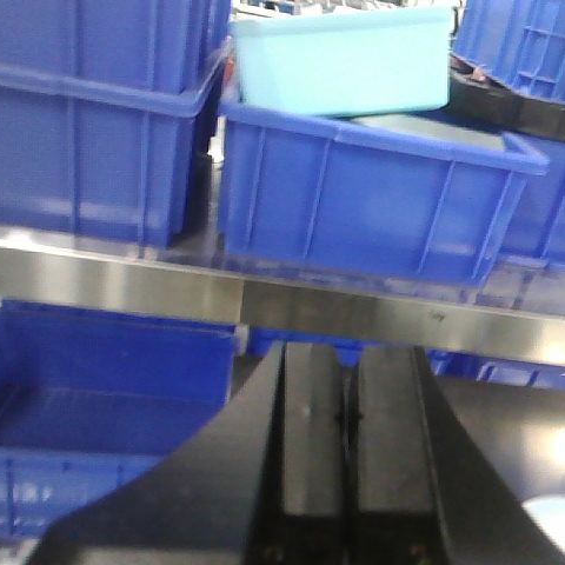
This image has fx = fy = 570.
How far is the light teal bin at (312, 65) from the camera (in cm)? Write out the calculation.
Actual size ≈ 21.9 cm
Endpoints: (237, 70), (448, 57)
Apparent size = √((448 − 237)² + (70 − 57)²) = 211 px
Distance = focal length × actual size ÷ apparent size = 570 × 21.9 ÷ 211 = 59.2 cm
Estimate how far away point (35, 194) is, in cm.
55.4
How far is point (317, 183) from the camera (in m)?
0.580
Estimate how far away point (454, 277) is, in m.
0.664
